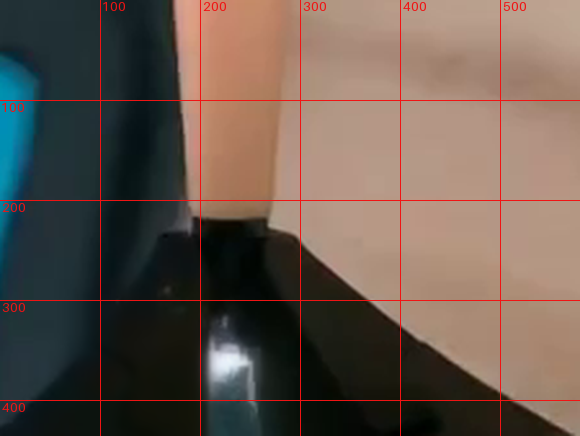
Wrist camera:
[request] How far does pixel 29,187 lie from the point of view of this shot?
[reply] 8.7 inches
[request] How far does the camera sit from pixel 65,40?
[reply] 7.9 inches
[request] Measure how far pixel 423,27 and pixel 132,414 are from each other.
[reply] 6.1 inches
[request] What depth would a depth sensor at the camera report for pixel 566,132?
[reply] 8.3 inches
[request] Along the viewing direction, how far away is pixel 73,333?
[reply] 9.5 inches
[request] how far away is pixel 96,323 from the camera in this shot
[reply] 9.4 inches
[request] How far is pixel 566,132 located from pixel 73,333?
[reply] 5.6 inches
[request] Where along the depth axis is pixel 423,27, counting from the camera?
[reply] 7.8 inches
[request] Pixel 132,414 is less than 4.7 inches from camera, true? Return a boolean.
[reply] true
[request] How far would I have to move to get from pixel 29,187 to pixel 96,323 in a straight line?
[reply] 1.8 inches
